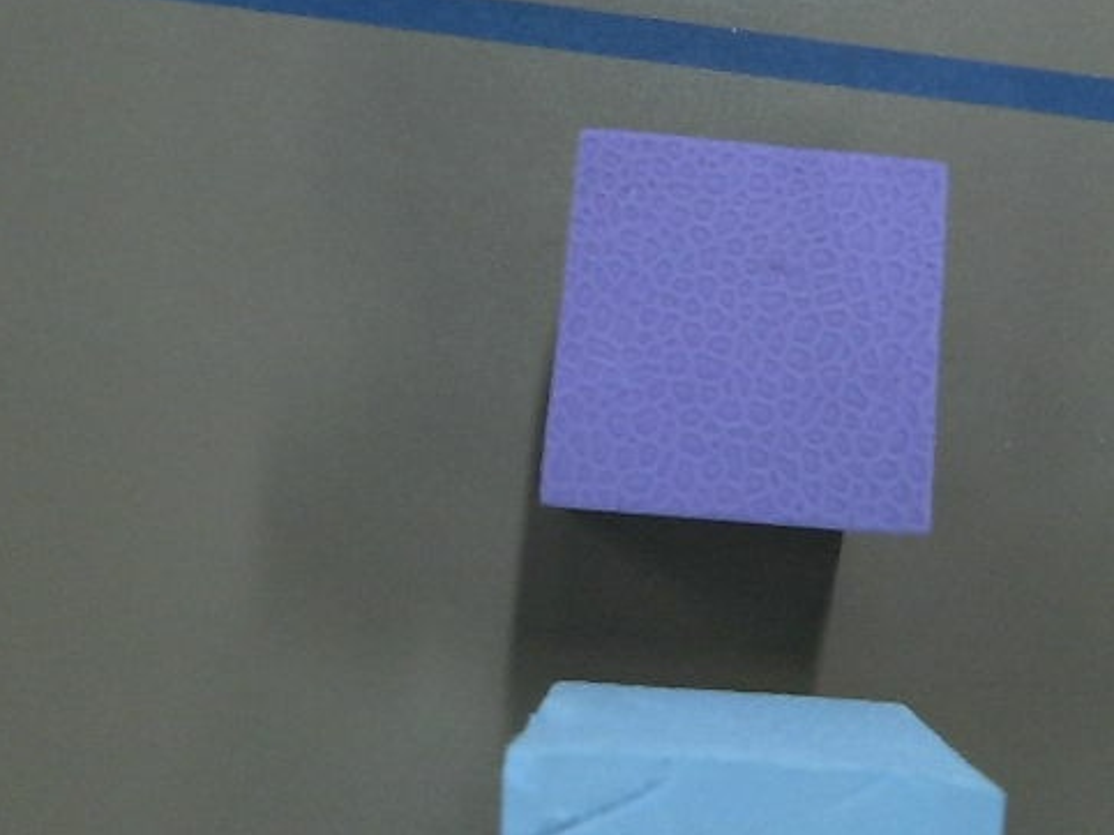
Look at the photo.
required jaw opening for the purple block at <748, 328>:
61 millimetres
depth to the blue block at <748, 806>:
131 millimetres
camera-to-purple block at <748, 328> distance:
168 millimetres
